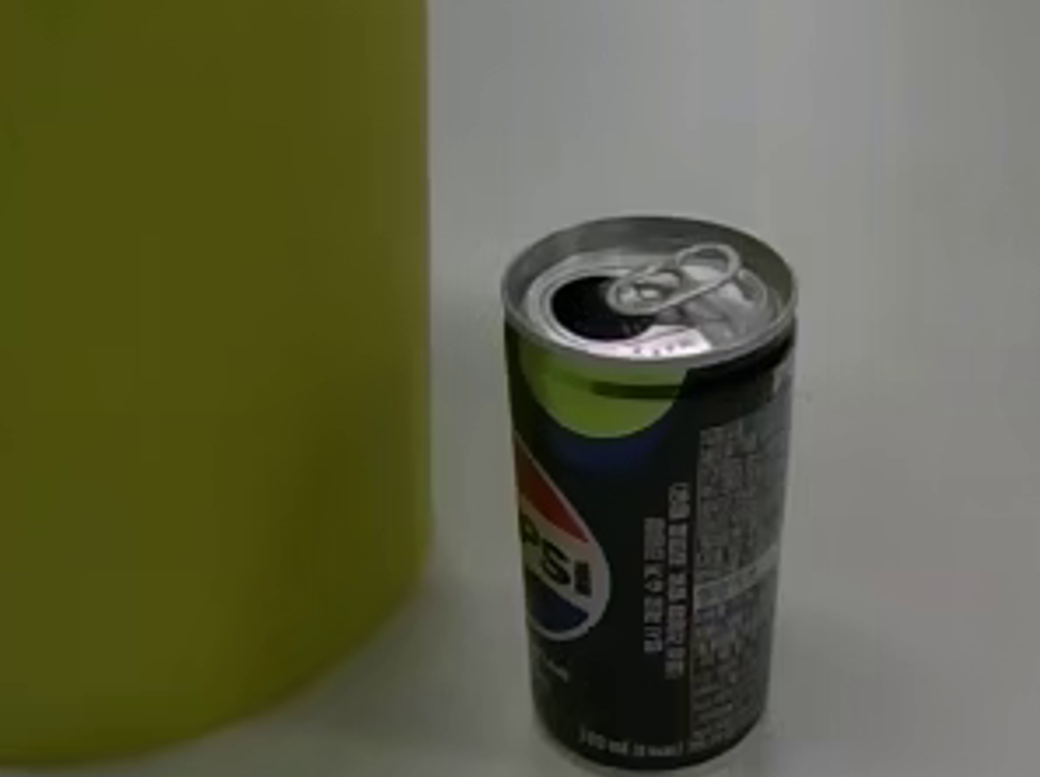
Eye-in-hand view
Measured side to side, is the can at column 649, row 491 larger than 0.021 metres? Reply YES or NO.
YES

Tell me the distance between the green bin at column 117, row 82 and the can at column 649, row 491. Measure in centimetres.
10.6 centimetres

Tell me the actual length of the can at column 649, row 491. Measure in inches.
4.4 inches

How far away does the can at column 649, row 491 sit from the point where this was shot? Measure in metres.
0.239 metres

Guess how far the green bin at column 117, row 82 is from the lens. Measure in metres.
0.206 metres

